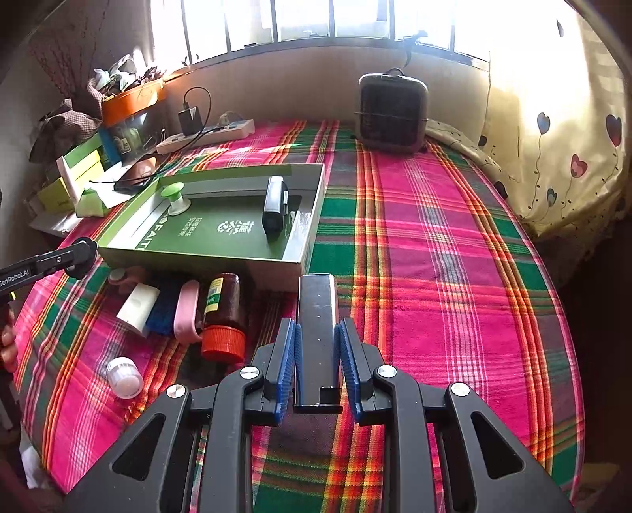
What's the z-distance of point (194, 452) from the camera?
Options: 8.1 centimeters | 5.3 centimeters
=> 5.3 centimeters
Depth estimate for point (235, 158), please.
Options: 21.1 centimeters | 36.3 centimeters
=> 36.3 centimeters
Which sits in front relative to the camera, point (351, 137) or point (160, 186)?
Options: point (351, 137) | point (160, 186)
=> point (160, 186)
